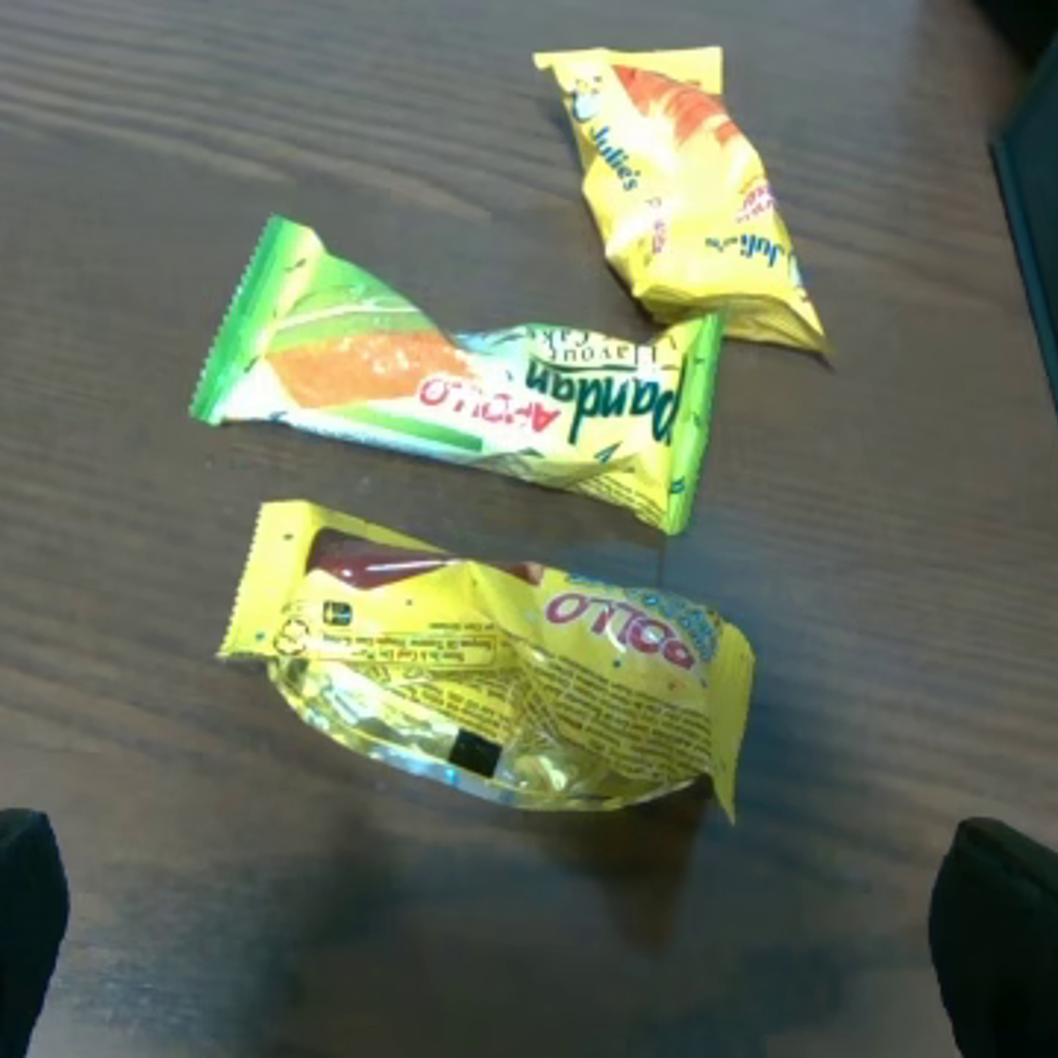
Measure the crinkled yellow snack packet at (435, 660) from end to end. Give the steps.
Physical span ≈ 10.3 cm
Opposite edges: (234, 611), (741, 736)
Span in the image = √((741 − 234)² + (736 − 611)²) = 522 px
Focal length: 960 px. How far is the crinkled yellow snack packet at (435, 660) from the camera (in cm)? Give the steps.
Depth = focal length × physical span ÷ span in the image = 960 × 10.3 ÷ 522 = 18.9 cm
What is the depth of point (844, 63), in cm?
35.6
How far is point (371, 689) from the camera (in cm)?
19.3
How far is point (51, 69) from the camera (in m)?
0.307
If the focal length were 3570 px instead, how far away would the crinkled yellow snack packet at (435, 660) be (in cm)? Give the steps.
Depth = focal length × physical span ÷ span in the image = 3570 × 10.3 ÷ 522 = 70.4 cm
